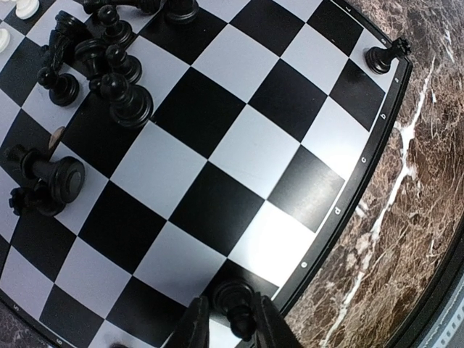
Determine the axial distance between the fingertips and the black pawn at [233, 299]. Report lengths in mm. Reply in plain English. Along where the gripper points, the separation between its tips and the black pawn at [233, 299] is 5 millimeters.
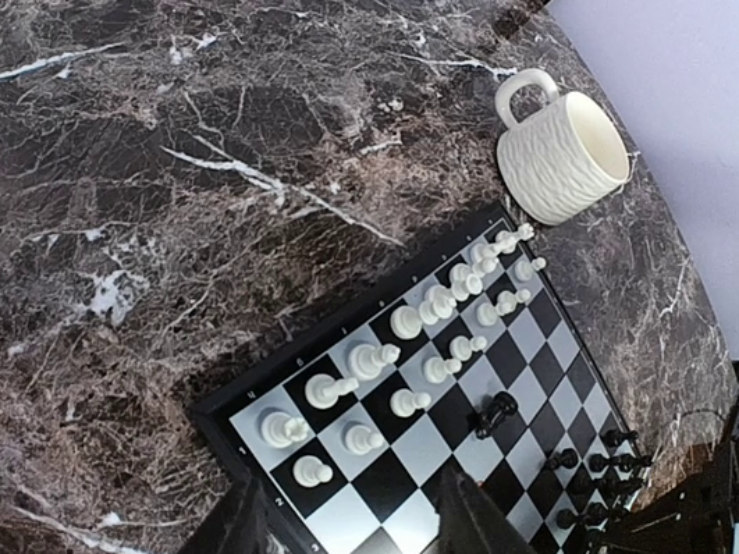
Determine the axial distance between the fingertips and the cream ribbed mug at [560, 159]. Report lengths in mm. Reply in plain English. Along where the gripper points, the separation between its tips and the cream ribbed mug at [560, 159] is 290 millimeters.
